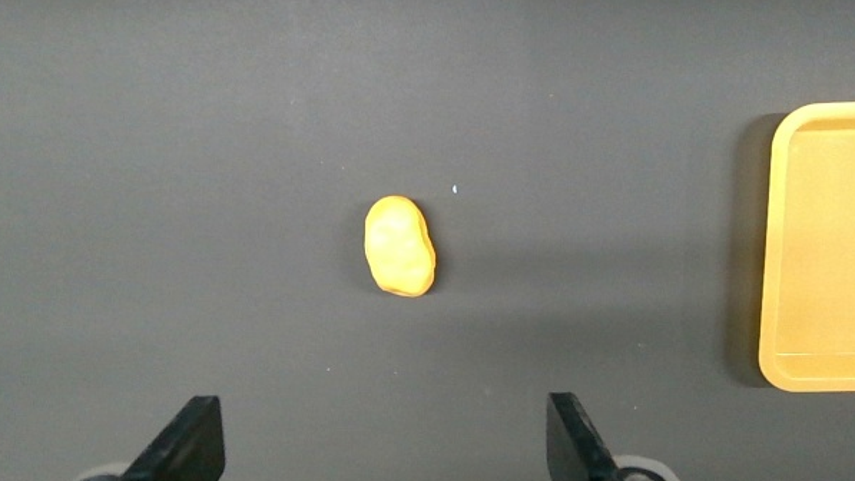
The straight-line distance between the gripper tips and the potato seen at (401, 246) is 32.0 centimeters.
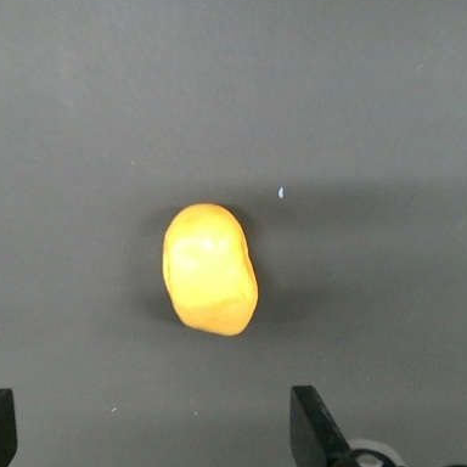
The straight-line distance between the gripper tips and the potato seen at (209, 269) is 13.9 centimeters.
